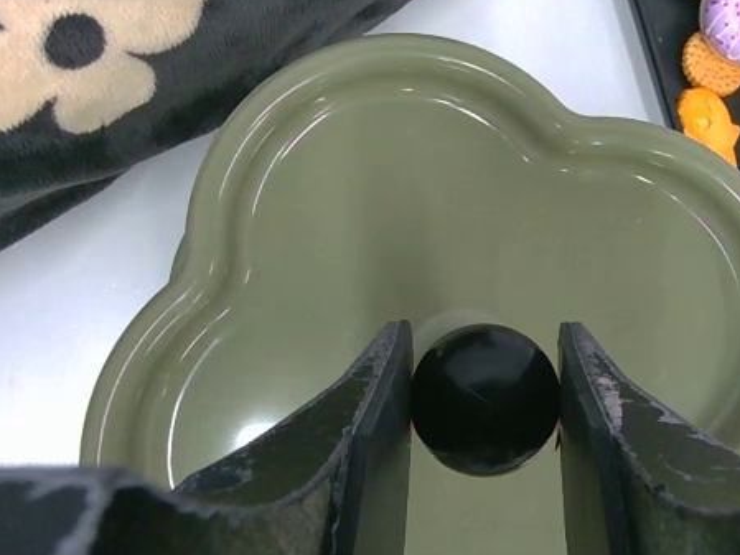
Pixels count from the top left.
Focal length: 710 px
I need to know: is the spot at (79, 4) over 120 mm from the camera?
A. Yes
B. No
A
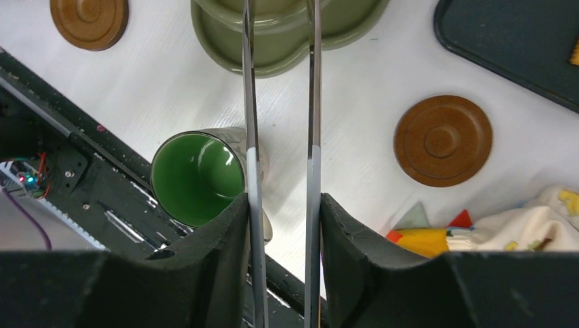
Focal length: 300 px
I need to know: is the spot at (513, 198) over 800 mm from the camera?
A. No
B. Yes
A
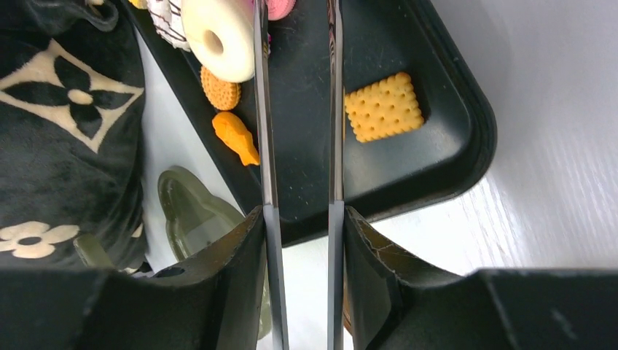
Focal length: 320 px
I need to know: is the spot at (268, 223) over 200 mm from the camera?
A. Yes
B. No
B
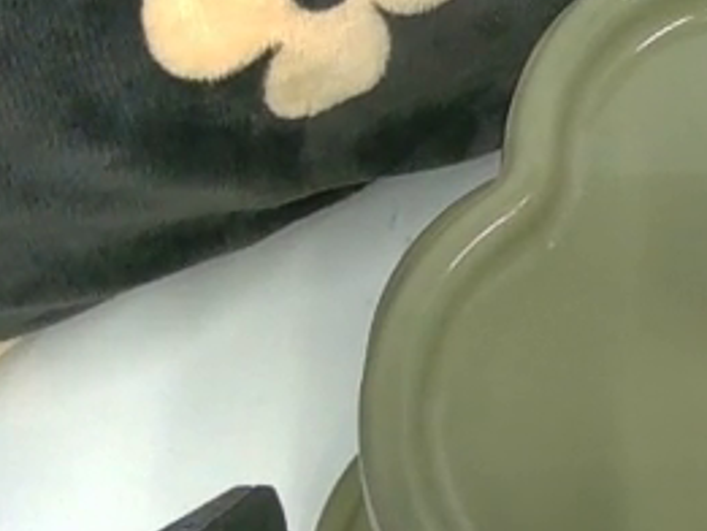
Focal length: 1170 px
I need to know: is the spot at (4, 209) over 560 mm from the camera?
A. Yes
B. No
B
